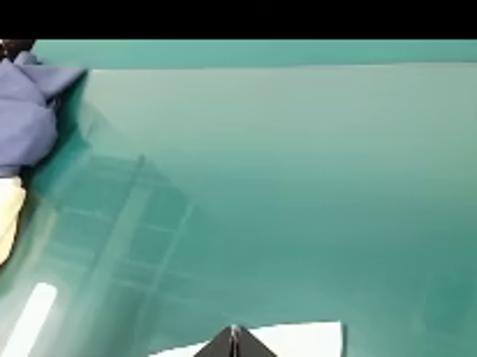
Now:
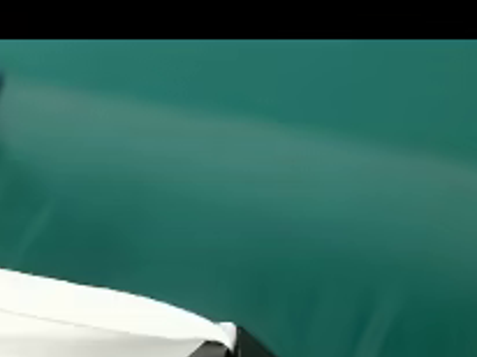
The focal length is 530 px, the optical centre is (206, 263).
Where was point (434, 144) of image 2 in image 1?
out of view
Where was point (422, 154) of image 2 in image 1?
out of view
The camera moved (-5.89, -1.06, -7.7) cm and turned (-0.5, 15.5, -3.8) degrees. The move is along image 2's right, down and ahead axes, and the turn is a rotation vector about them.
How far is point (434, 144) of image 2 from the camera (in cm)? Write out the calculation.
In image 1: out of view, so can't triangulate
Estimated depth ≈ 61.1 cm
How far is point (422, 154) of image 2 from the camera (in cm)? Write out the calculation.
In image 1: out of view, so can't triangulate
Estimated depth ≈ 61.4 cm
